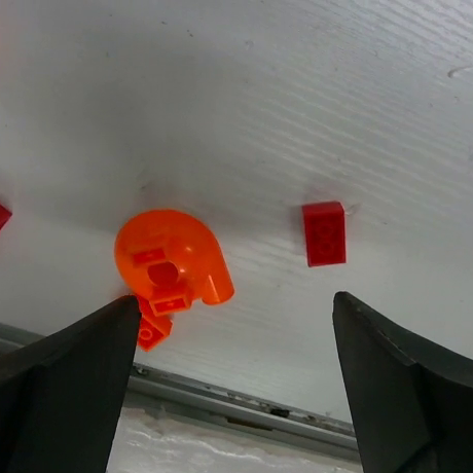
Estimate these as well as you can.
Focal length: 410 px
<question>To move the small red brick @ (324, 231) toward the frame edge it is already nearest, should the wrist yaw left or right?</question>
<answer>left</answer>
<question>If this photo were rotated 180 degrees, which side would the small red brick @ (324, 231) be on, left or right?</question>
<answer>left</answer>
